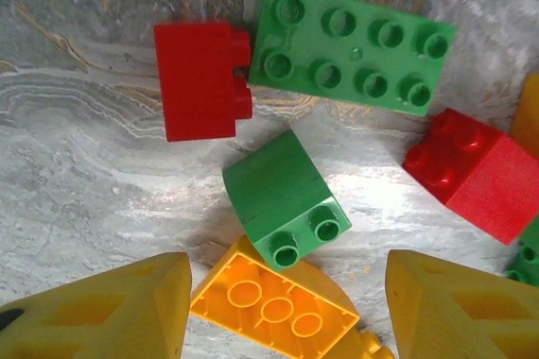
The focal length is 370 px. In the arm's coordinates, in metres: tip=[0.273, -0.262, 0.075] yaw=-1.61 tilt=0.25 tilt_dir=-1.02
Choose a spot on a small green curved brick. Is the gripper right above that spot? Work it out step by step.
Small green curved brick: at (282, 198)
Where the gripper would land: (266, 209)
Offset right in the picture ~ 0.006 m
Offset up in the picture ~ 0.003 m
Picture right, in the arm's axes = (cos(yaw), sin(yaw)) = (cos(-1.61), sin(-1.61)) = (-0.039, -0.999)
Picture up, in the arm's axes = (-sin(yaw), cos(yaw)) = (0.999, -0.039)
Move = offset right * picture right + offset up * picture up = 0.006 * (-0.039, -0.999) + 0.003 * (0.999, -0.039) = (0.003, -0.006) m
Target = tip + move = (0.273, -0.262) + (0.003, -0.006) = (0.276, -0.268) m
Length of the move = sqrt(0.003**2 + (-0.006)**2) = 0.007 m
Lined up (within 0.02 m)? 0.007 < 0.02, so yes
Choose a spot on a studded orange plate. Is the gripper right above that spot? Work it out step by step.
Studded orange plate: at (271, 302)
Where the gripper would land: (266, 209)
Offset right in the picture ~ 0.003 m
Offset up in the picture ~ -0.047 m
Picture right, in the arm's axes = (cos(yaw), sin(yaw)) = (cos(-1.61), sin(-1.61)) = (-0.039, -0.999)
Picture up, in the arm's axes = (-sin(yaw), cos(yaw)) = (0.999, -0.039)
Move = offset right * picture right + offset up * picture up = 0.003 * (-0.039, -0.999) + (-0.047) * (0.999, -0.039) = (-0.047, -0.001) m
Target = tip + move = (0.273, -0.262) + (-0.047, -0.001) = (0.226, -0.263) m
Length of the move = sqrt((-0.047)**2 + (-0.001)**2) = 0.047 m
Lined up (within 0.02 m)? 0.047 >= 0.02, so no
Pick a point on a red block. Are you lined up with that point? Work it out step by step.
Red block: at (199, 79)
Where the gripper would land: (266, 209)
Offset right in the picture ~ -0.018 m
Offset up in the picture ~ 0.045 m
Picture right, in the arm's axes = (cos(yaw), sin(yaw)) = (cos(-1.61), sin(-1.61)) = (-0.039, -0.999)
Picture up, in the arm's axes = (-sin(yaw), cos(yaw)) = (0.999, -0.039)
Move = offset right * picture right + offset up * picture up = -0.018 * (-0.039, -0.999) + 0.045 * (0.999, -0.039) = (0.046, 0.016) m
Target = tip + move = (0.273, -0.262) + (0.046, 0.016) = (0.319, -0.246) m
Length of the move = sqrt(0.046**2 + 0.016**2) = 0.049 m
Lined up (within 0.02 m)? 0.049 >= 0.02, so no
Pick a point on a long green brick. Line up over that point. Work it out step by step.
Long green brick: at (353, 47)
Where the gripper would land: (266, 209)
Offset right in the picture ~ 0.029 m
Offset up in the picture ~ 0.052 m
Picture right, in the arm's axes = (cos(yaw), sin(yaw)) = (cos(-1.61), sin(-1.61)) = (-0.039, -0.999)
Picture up, in the arm's axes = (-sin(yaw), cos(yaw)) = (0.999, -0.039)
Move = offset right * picture right + offset up * picture up = 0.029 * (-0.039, -0.999) + 0.052 * (0.999, -0.039) = (0.051, -0.031) m
Target = tip + move = (0.273, -0.262) + (0.051, -0.031) = (0.324, -0.293) m
Length of the move = sqrt(0.051**2 + (-0.031)**2) = 0.060 m
Lined up before the move (within 0.02 m)? 0.060 >= 0.02, so no
